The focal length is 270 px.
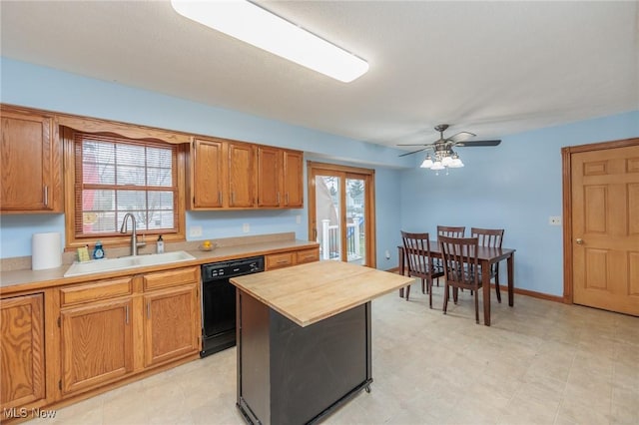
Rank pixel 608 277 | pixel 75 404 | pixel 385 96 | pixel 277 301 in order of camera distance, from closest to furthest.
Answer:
1. pixel 277 301
2. pixel 75 404
3. pixel 385 96
4. pixel 608 277

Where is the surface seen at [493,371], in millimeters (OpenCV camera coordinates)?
(1423, 1300, 2188)

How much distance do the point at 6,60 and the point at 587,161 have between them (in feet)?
19.3

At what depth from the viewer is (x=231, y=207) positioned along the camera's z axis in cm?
288

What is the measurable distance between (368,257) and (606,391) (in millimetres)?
3293

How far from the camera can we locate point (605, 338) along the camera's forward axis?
267 cm

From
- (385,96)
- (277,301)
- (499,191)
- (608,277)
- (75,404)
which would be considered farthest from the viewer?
(499,191)

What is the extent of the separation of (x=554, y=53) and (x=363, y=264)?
3751 millimetres

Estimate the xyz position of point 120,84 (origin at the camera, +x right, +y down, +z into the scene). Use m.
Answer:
(-1.72, -1.11, 2.31)

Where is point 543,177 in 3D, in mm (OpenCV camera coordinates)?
(3159, -500, 3775)

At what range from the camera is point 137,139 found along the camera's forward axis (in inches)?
101

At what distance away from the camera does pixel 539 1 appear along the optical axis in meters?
1.43

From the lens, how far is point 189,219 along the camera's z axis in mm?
2879

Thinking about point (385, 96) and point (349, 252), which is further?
point (349, 252)

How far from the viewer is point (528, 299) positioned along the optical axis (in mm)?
3764

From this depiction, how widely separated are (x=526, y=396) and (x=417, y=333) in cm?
104

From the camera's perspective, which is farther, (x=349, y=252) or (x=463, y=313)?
(x=349, y=252)

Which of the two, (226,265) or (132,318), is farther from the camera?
(226,265)

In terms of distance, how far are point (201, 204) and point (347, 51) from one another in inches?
75.8

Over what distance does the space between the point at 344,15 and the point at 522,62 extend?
4.79ft

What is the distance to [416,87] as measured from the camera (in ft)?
7.88

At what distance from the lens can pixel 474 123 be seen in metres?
3.41

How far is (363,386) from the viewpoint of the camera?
1.92 metres
